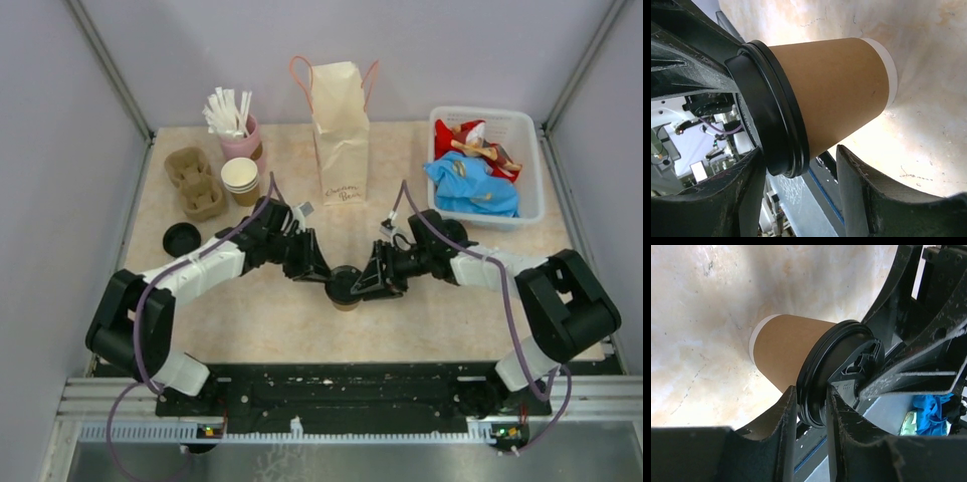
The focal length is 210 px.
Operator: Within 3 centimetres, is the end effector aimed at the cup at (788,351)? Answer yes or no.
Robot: yes
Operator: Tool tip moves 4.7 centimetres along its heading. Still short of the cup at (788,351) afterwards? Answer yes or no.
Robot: no
